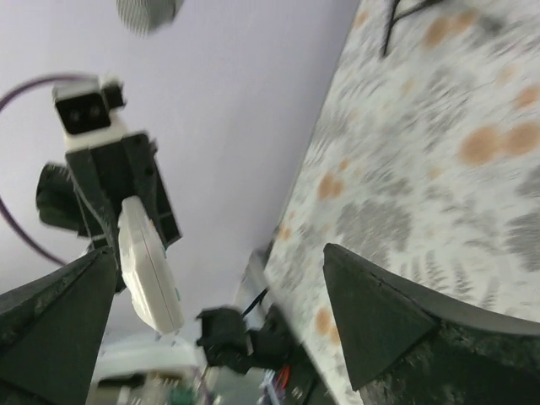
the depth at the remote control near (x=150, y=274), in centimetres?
Approx. 16.6 cm.
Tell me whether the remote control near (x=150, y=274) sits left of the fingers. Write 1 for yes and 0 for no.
1
